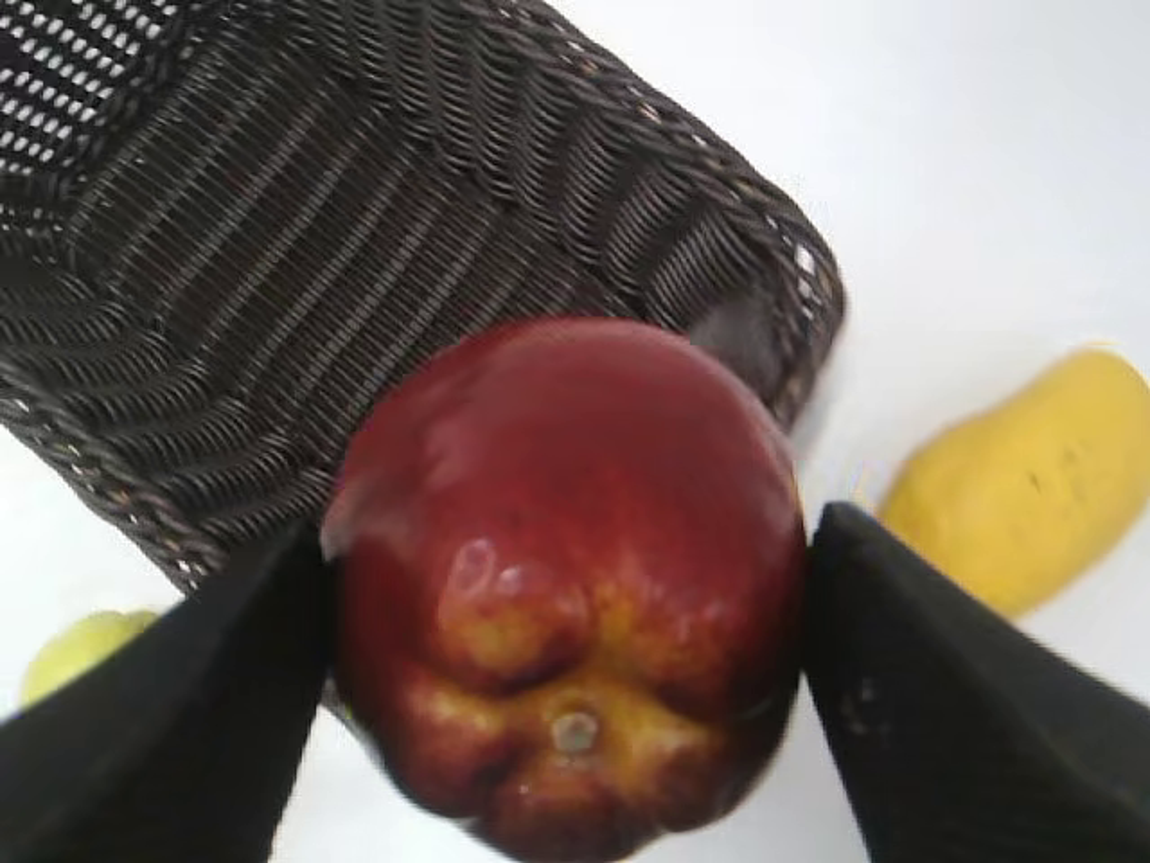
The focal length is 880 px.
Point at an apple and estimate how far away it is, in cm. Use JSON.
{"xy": [566, 576], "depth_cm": 9.2}
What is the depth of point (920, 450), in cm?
31.8
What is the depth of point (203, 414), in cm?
32.8
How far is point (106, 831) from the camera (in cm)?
6.4
